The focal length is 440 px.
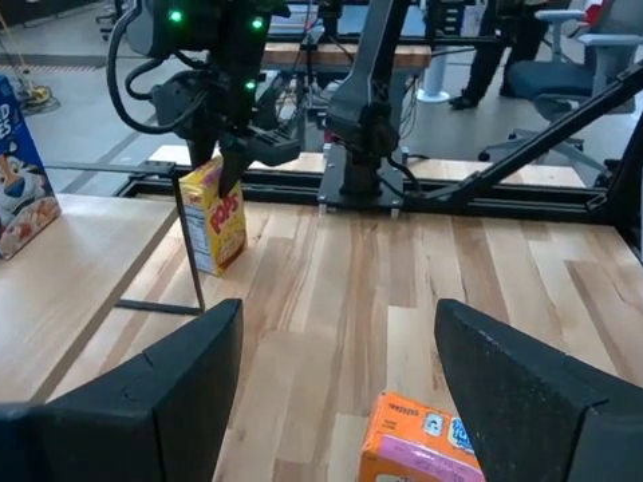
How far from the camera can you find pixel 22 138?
1.093 feet

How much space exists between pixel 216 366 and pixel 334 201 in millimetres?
572

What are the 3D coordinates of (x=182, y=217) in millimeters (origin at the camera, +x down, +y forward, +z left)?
(-22, 406, 131)

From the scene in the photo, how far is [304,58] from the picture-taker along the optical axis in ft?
5.091

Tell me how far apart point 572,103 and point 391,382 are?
213.6 centimetres

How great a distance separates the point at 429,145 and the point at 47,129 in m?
2.794

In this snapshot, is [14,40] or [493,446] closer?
[493,446]

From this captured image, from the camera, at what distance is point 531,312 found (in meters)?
0.493

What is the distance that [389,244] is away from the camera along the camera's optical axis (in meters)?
0.598

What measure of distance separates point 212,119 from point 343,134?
218 millimetres

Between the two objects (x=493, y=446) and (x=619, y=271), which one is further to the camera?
(x=619, y=271)

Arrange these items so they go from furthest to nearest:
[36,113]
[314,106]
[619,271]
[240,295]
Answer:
1. [36,113]
2. [314,106]
3. [619,271]
4. [240,295]

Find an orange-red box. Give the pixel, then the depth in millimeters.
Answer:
(417, 435), 242 millimeters

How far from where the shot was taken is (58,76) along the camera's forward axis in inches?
167.10

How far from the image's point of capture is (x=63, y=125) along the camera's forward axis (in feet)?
10.686

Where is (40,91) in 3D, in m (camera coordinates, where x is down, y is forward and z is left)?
(-1.280, 3.607, 2.406)

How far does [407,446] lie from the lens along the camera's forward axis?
23.7cm

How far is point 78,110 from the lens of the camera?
11.479 feet
